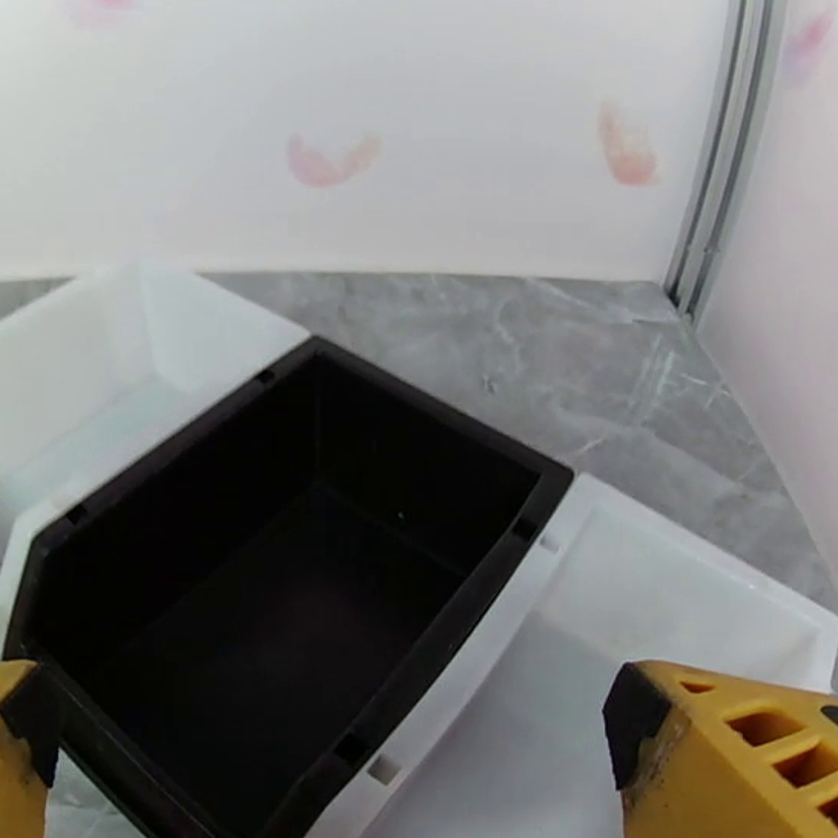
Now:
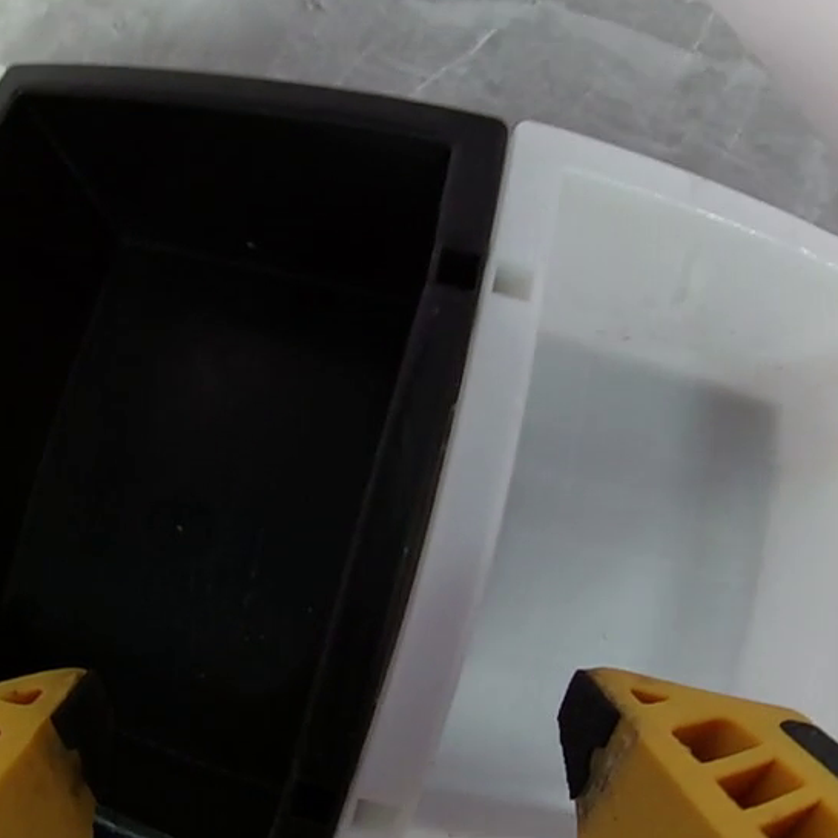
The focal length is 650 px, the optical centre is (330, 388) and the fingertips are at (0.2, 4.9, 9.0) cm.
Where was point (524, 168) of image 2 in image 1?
[575, 494]
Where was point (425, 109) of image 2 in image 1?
[535, 454]
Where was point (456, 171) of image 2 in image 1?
[539, 486]
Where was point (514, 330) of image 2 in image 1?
[540, 570]
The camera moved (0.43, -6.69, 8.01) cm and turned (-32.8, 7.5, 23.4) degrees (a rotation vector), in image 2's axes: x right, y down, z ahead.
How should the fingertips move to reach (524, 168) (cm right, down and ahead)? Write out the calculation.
Same point in image 1: (575, 494)
Lens distortion: too large to triangulate
Depth ≈ 10.7 cm
Right of the camera ≈ 3.5 cm
Down from the camera ≈ -3.9 cm
From the fingertips = (right, down, depth) − fingertips = (3.5, -3.9, 10.7) − (0.2, 4.9, 9.0) = (3.3, -8.8, 1.7) cm
Between the fingers? no
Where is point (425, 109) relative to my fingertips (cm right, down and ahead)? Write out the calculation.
Same point in image 1: (535, 454)
Lens distortion: too large to triangulate
Depth ≈ 11.2 cm
Right of the camera ≈ 1.8 cm
Down from the camera ≈ -5.2 cm
From the fingertips = (right, down, depth) − fingertips = (1.8, -5.2, 11.2) − (0.2, 4.9, 9.0) = (1.6, -10.1, 2.2) cm
Between the fingers? no
